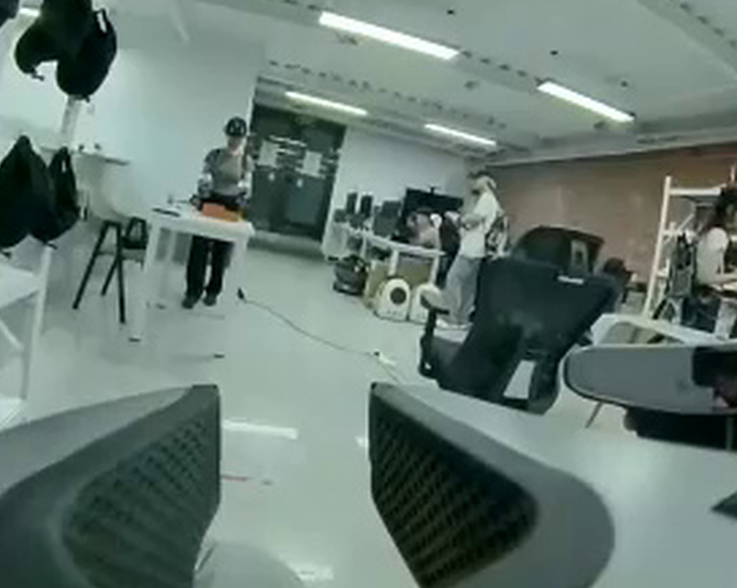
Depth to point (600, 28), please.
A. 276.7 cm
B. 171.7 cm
A
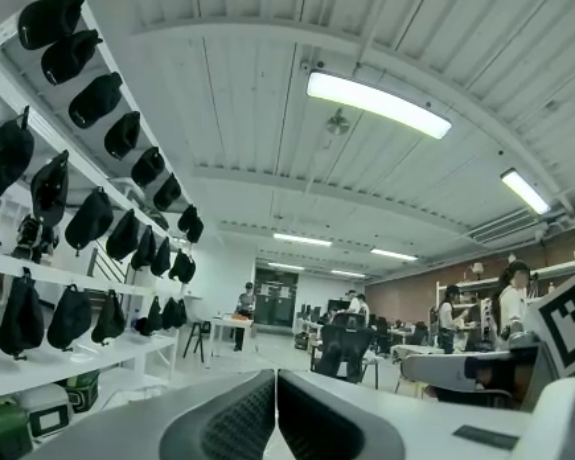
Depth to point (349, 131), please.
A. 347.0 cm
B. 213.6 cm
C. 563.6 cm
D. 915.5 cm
B
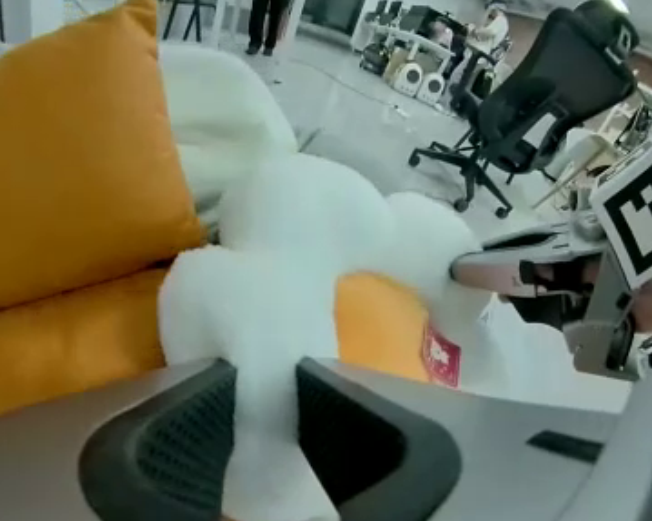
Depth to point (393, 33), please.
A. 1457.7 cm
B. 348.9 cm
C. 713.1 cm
B
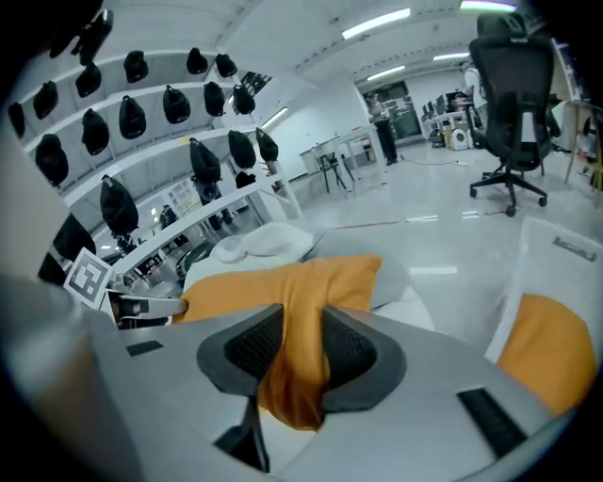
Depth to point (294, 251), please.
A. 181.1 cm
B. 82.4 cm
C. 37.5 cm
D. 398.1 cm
C
